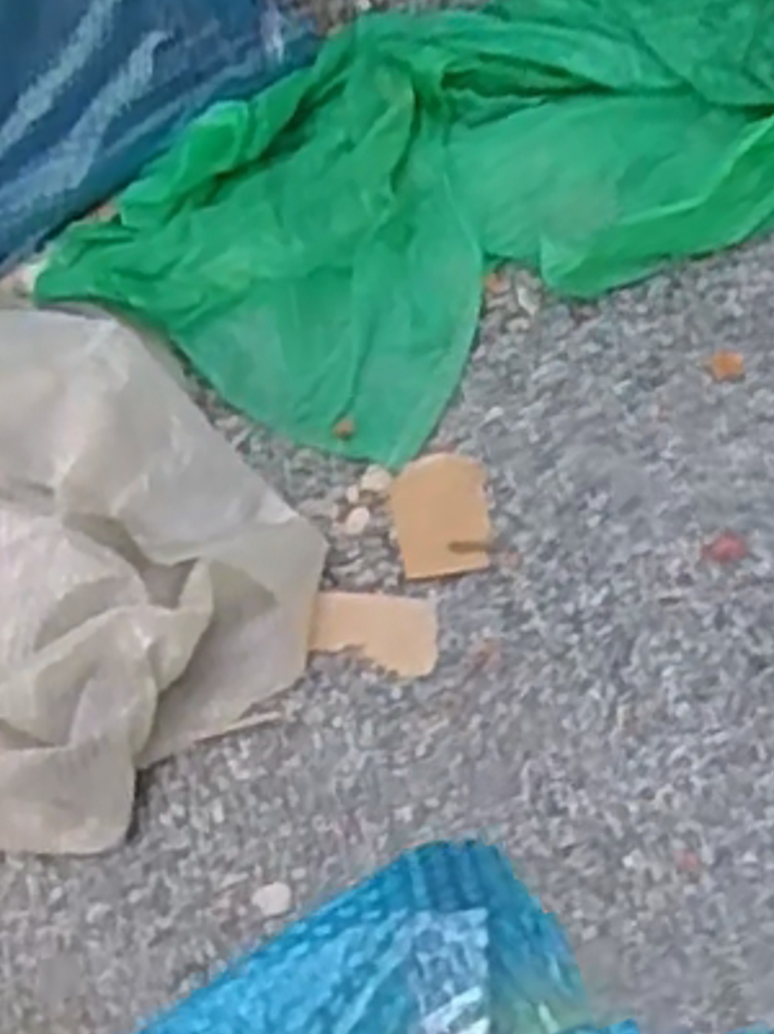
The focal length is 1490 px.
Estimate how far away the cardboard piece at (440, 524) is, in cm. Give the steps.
Edge pixels: (440, 452), (440, 579)
Actual span ≈ 12.3 cm
Span in the image = 579 - 452 = 127 px
Distance = focal length × actual span / span in the image = 1490 × 12.3 / 127 = 144.3 cm
